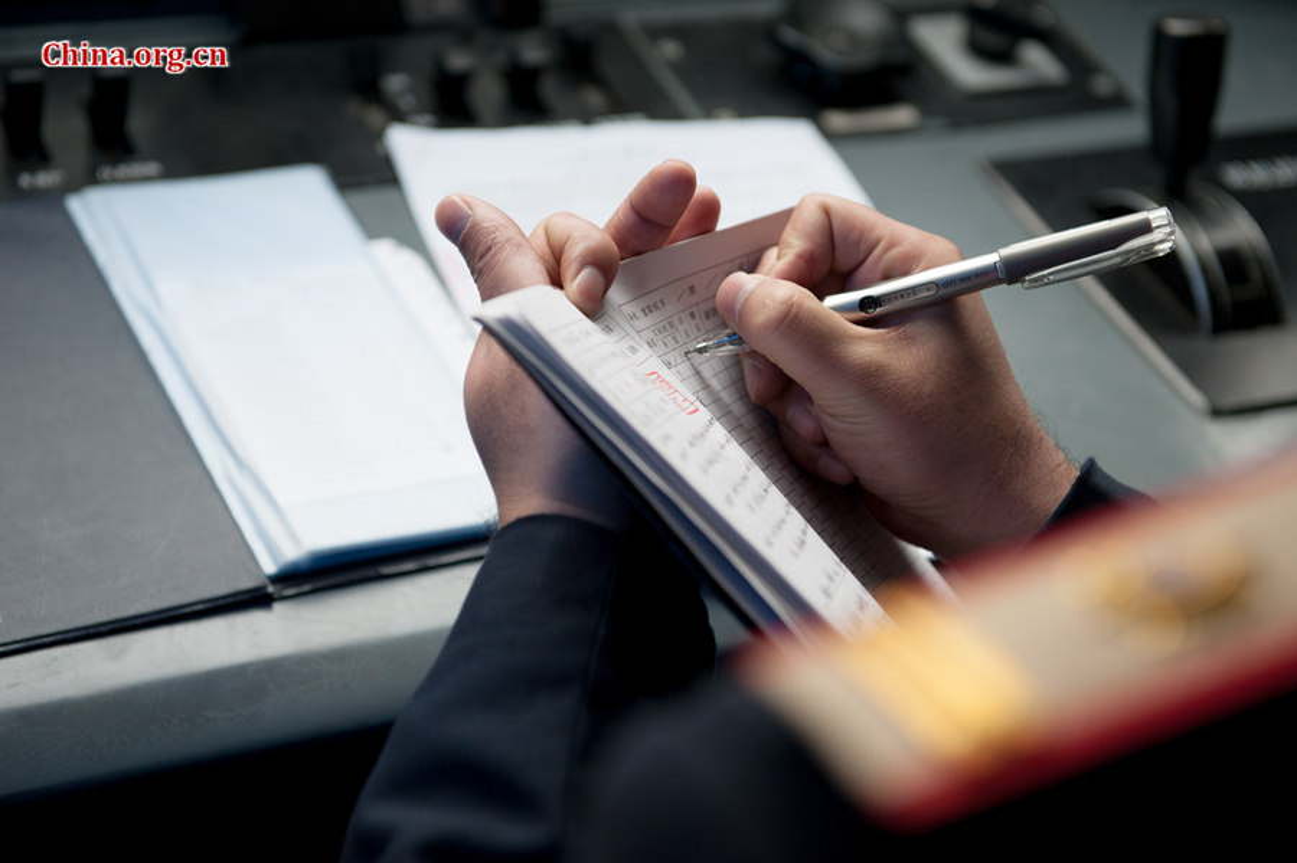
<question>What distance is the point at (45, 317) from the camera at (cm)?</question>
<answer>roughly 67.4 cm</answer>
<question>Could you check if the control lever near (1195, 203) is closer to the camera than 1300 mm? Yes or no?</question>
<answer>yes</answer>
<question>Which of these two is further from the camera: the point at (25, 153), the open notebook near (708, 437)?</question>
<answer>the point at (25, 153)</answer>
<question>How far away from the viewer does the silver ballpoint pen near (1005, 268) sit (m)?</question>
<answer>roughly 0.579 m</answer>
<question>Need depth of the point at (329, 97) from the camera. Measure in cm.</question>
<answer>roughly 83.4 cm</answer>
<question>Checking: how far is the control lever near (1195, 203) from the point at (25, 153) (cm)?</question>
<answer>roughly 47.4 cm</answer>
